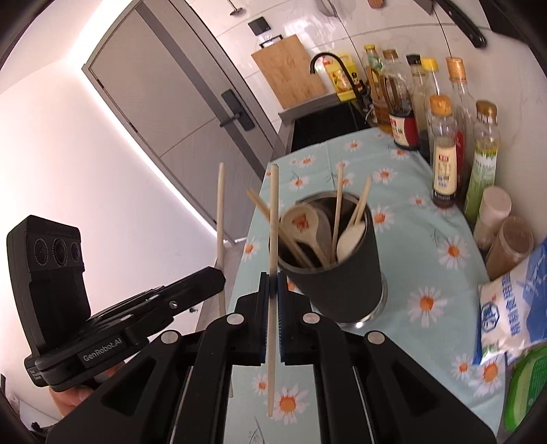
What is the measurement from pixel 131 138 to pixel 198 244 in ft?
3.462

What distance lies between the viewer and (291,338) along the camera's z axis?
7.1cm

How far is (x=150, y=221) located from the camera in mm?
1354

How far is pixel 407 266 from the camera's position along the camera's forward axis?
0.272 m

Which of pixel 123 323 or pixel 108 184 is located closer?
pixel 123 323

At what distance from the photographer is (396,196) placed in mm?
367

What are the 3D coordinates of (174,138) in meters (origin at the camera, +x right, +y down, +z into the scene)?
(-0.657, -0.604, 1.238)

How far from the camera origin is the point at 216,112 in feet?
3.576

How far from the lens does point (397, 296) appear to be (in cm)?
25.3

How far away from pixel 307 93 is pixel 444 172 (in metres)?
0.902

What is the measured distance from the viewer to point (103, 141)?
3.374 ft

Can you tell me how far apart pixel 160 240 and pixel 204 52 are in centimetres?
128.7

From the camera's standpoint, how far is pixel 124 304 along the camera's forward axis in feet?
0.439

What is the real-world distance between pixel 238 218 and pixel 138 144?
3.393ft

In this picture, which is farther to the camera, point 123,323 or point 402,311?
point 402,311

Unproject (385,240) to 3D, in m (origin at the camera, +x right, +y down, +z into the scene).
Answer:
(0.197, 0.023, 0.324)

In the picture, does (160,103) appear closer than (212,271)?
No

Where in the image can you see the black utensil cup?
[345, 284]
